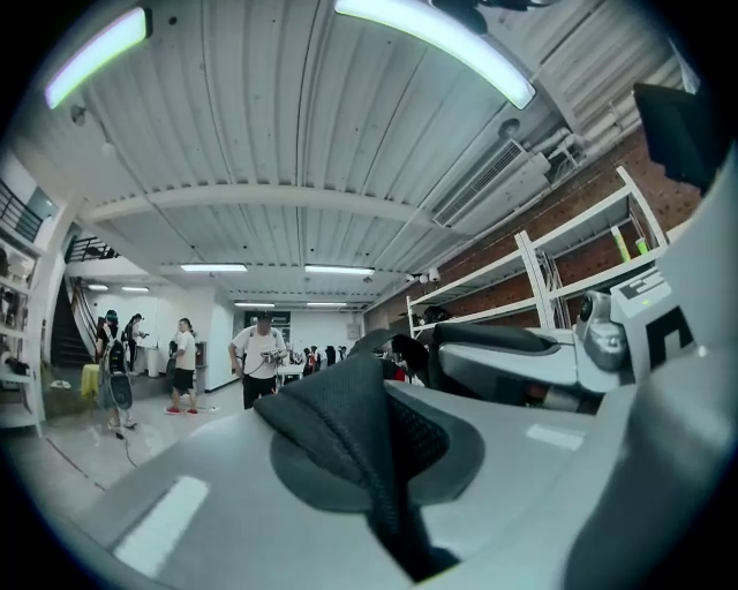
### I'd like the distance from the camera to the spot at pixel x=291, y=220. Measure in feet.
7.3 ft

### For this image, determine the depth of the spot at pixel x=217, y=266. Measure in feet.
7.5 ft

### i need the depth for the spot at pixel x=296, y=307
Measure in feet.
16.0 ft

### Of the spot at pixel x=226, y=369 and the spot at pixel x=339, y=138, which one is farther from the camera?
The spot at pixel x=226, y=369

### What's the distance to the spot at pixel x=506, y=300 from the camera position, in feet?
6.1 ft

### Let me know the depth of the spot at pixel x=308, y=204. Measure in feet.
5.7 ft

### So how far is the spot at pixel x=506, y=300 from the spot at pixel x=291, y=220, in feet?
10.0 ft

